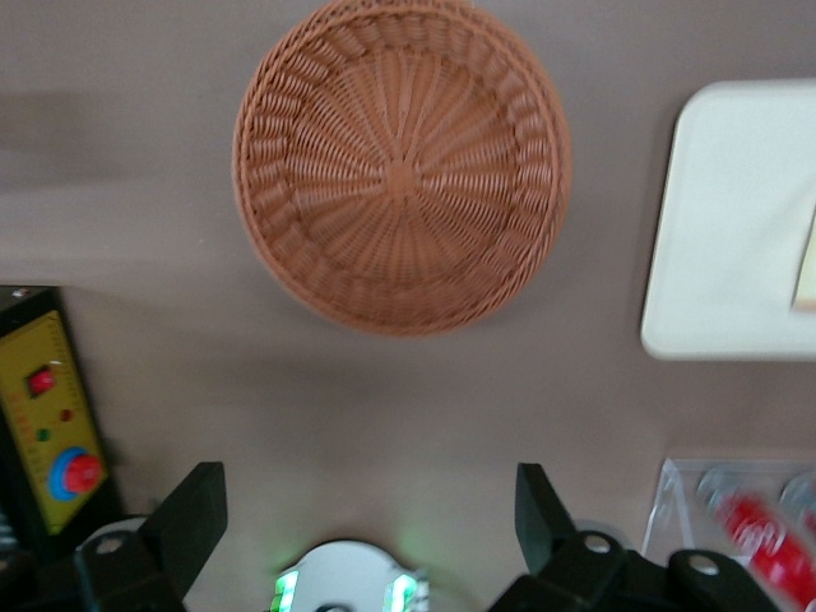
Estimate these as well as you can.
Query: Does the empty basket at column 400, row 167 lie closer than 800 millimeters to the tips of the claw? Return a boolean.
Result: true
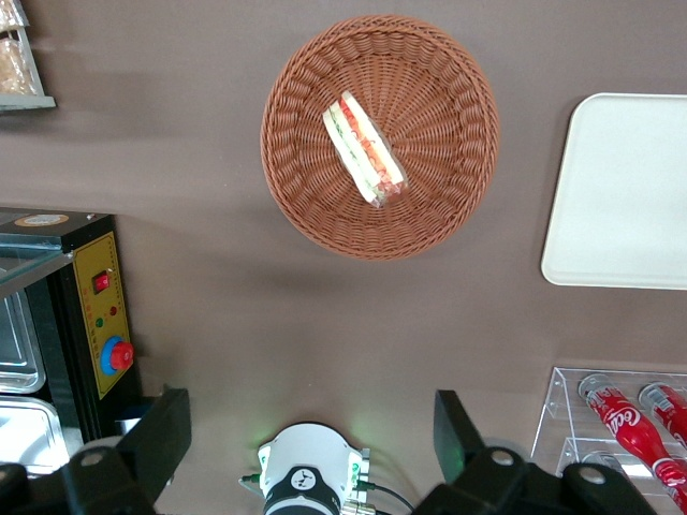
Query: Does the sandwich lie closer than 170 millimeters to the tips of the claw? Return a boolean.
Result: false
